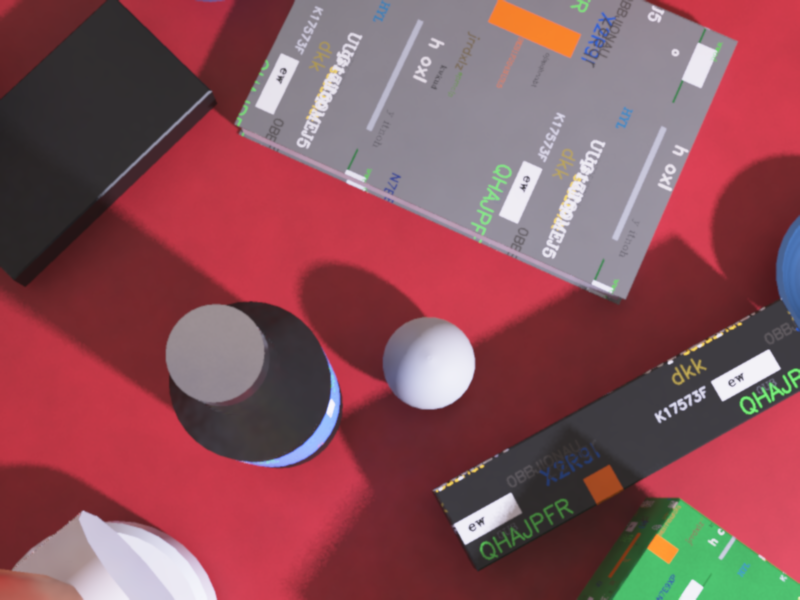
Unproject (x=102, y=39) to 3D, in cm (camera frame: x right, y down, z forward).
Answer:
(-14.4, -12.6, 62.8)

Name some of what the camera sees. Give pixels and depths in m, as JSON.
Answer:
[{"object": "box", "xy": [623, 436], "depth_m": 0.585}, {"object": "bottle", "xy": [253, 384], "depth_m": 0.396}]

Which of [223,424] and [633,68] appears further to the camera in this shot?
[633,68]

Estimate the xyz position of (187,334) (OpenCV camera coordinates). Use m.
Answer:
(-0.065, 0.011, 0.396)

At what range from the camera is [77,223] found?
62.0cm

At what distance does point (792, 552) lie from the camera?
61.5 centimetres

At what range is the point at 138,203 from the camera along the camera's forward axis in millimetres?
638

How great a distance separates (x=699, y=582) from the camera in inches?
21.26

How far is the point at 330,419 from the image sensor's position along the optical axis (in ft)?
1.79

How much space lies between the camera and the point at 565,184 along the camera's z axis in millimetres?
621

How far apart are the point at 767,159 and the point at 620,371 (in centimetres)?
13.0

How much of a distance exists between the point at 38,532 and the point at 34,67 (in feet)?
0.73

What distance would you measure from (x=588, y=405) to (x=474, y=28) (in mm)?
192

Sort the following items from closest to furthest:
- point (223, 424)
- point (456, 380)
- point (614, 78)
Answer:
point (223, 424) → point (456, 380) → point (614, 78)

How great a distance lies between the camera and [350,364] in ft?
2.06

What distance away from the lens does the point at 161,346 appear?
628 millimetres
